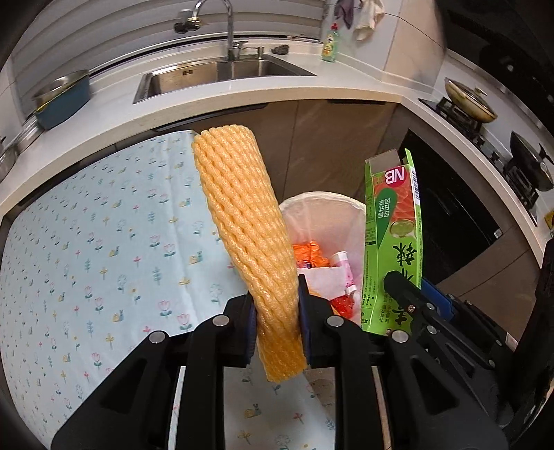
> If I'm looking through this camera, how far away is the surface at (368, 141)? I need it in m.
Depth: 0.836 m.
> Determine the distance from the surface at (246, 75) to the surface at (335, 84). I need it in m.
Just about 0.444 m.
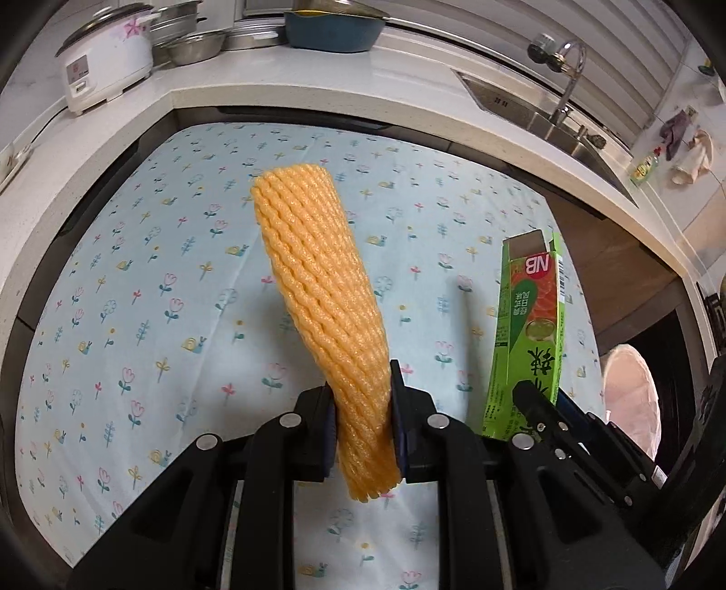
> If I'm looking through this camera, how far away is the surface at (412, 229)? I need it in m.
Depth: 0.292 m.
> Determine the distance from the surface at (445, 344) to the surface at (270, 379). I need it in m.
Just about 0.144 m.
